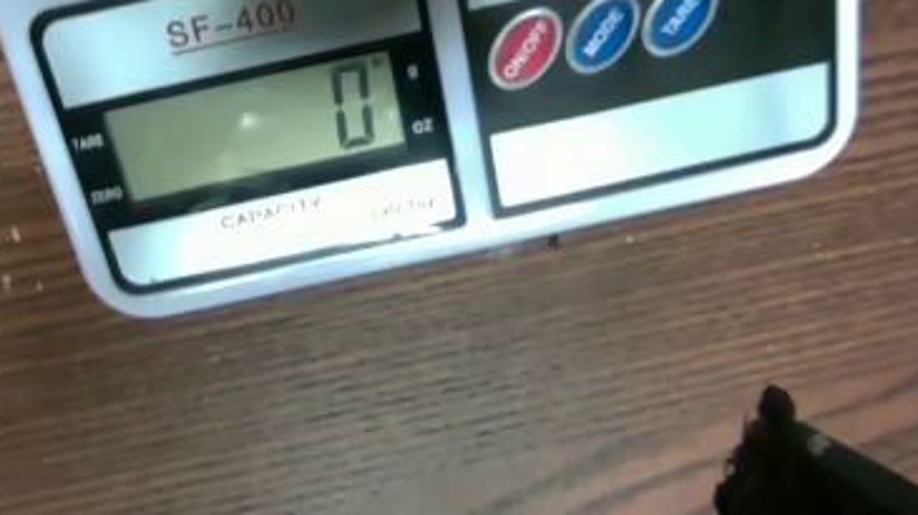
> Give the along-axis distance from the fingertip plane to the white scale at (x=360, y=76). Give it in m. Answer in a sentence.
For the fingertips to be even with the white scale, the arm must advance 0.069 m.
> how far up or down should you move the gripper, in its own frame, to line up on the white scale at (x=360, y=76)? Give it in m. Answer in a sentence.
For the arm to point straight at the white scale at (x=360, y=76), its up/down shift in the gripper's own frame is 0.022 m up.
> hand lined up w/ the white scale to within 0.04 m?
Yes
